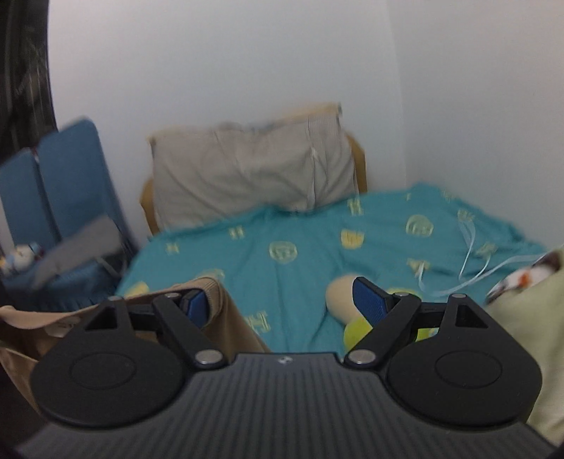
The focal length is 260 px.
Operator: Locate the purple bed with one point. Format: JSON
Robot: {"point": null}
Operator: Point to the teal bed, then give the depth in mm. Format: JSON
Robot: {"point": [300, 230], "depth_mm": 725}
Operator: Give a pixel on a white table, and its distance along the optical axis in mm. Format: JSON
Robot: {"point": null, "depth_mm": null}
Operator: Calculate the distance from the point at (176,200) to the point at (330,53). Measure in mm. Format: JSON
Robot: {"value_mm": 770}
